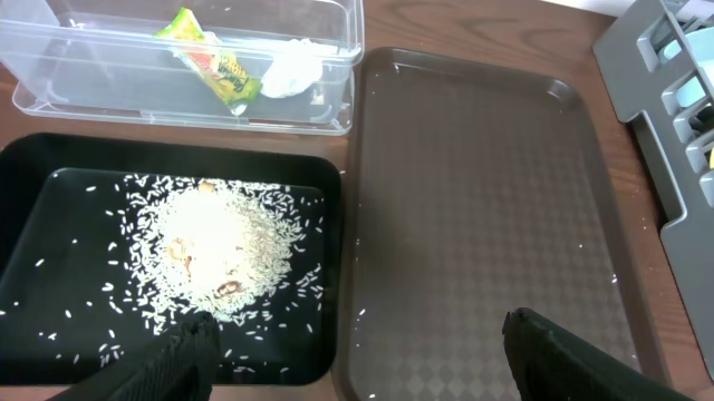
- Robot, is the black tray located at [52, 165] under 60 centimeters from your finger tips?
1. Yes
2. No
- 1. Yes
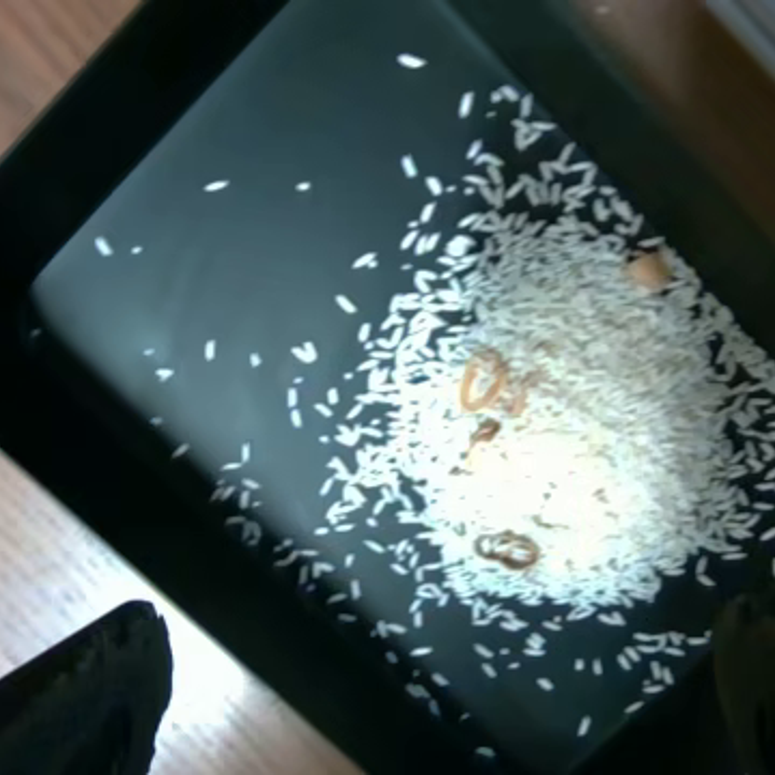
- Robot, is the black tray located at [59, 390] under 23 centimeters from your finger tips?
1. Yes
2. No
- 1. Yes
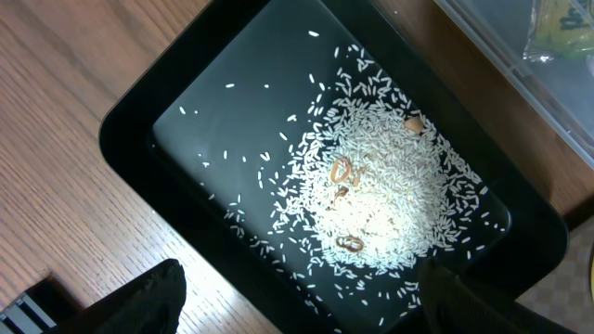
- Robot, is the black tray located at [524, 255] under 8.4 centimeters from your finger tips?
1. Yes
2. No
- 2. No
